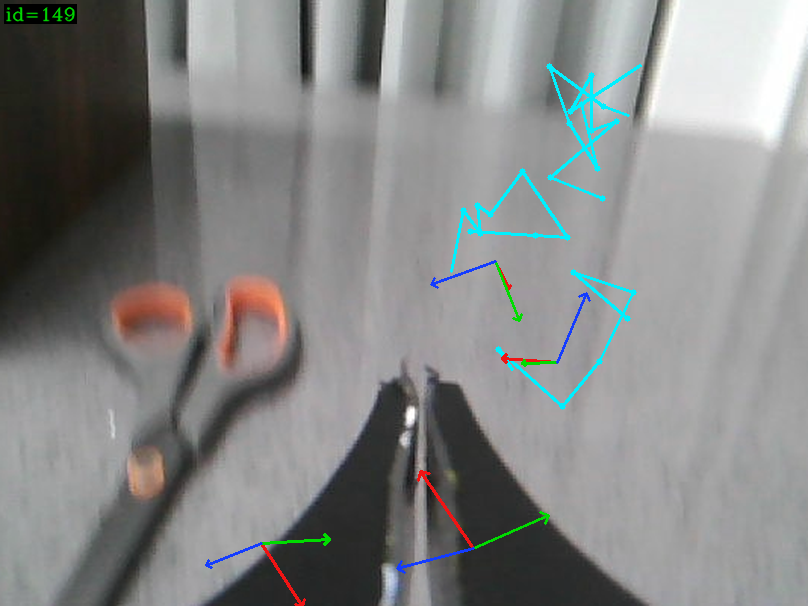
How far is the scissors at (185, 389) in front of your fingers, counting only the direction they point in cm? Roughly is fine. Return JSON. {"answer_cm": 10}
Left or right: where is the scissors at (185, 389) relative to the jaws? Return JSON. {"answer": "left"}
